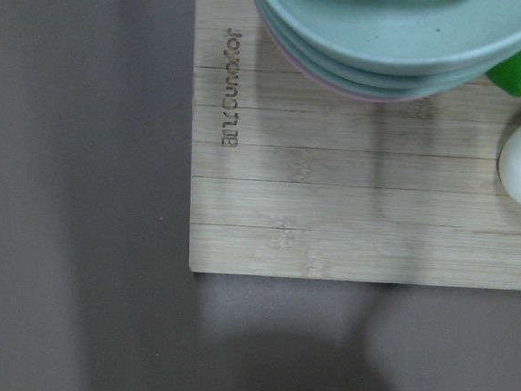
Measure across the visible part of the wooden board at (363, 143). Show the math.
True span ≈ 19.4 cm
Opposite edges: (193, 134), (499, 151)
Apparent span = √((499 − 193)² + (151 − 134)²) = 306 px
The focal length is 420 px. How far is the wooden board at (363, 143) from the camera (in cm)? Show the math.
Depth = focal length × true span ÷ apparent span = 420 × 19.4 ÷ 306 = 26.6 cm
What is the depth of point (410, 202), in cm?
27.1
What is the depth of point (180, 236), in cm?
29.4
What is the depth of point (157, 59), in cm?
27.4
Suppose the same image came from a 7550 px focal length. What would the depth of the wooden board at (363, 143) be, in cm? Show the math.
Depth = focal length × true span ÷ apparent span = 7550 × 19.4 ÷ 306 = 478.7 cm
